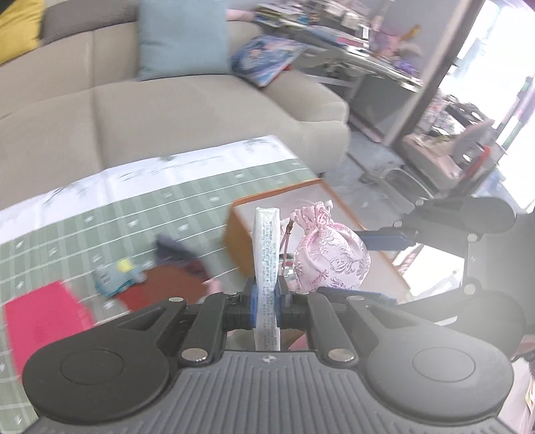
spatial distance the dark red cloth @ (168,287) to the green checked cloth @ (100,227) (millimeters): 197
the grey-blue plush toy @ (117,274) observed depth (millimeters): 335
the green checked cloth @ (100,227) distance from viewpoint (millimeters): 411
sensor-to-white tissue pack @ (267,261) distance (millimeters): 126
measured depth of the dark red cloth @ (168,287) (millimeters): 369
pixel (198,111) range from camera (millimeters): 736
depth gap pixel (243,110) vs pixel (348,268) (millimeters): 666
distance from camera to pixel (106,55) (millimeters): 741
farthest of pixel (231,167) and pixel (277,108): pixel (277,108)
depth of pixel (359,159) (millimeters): 1681
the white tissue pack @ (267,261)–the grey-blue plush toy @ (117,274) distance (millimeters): 322
